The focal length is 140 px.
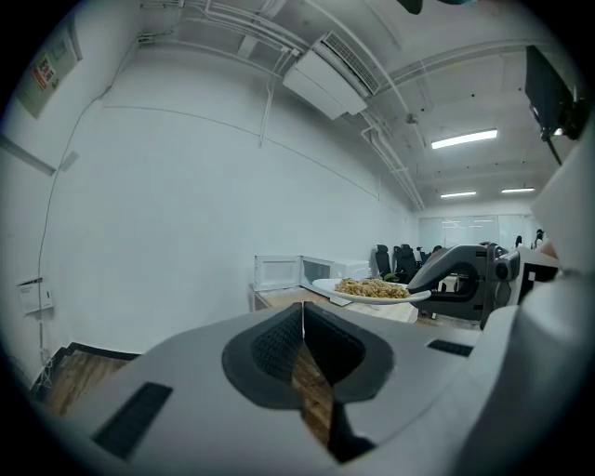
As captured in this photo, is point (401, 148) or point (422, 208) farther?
point (422, 208)

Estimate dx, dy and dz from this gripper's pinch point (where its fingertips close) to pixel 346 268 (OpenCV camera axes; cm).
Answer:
(24.7, 12.3, 62.2)

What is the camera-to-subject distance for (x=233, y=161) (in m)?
1.07

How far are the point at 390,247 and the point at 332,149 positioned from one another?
9.209 feet

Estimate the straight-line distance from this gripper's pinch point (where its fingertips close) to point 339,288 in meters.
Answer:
0.06

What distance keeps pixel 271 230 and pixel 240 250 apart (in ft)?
1.12

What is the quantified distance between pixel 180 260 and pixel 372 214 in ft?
9.64

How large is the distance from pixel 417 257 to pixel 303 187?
5670 millimetres

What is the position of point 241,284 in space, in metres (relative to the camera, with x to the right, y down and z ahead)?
(-0.507, 0.419, 1.134)

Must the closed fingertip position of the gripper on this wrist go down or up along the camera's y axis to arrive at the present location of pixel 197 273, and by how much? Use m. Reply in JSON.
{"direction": "down", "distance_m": 0.241}

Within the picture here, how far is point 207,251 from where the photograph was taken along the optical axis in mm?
981

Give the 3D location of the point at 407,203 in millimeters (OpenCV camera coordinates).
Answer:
(4028, -1227, 4405)

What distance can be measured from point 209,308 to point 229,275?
0.33 m

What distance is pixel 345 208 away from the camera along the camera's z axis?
2.01 m

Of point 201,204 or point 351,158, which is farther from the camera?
point 351,158

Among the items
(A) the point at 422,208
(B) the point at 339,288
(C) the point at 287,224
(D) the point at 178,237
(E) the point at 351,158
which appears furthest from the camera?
(A) the point at 422,208

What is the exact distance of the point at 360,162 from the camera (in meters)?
2.33

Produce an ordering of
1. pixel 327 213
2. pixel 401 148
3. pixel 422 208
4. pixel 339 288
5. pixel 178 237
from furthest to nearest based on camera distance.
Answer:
pixel 422 208, pixel 401 148, pixel 327 213, pixel 178 237, pixel 339 288

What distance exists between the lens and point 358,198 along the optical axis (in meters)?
2.24

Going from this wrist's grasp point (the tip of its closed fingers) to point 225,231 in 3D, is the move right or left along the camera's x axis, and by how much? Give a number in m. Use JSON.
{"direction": "left", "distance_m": 0.609}

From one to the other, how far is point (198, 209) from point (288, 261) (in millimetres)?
804

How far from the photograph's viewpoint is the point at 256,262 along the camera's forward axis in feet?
2.98

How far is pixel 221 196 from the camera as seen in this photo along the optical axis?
103.7 centimetres

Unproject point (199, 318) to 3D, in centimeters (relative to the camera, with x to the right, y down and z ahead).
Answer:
(-82.0, 67.7, 90.8)

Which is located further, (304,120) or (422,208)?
(422,208)

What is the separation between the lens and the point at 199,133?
87.3cm

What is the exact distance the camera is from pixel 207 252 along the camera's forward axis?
0.98m
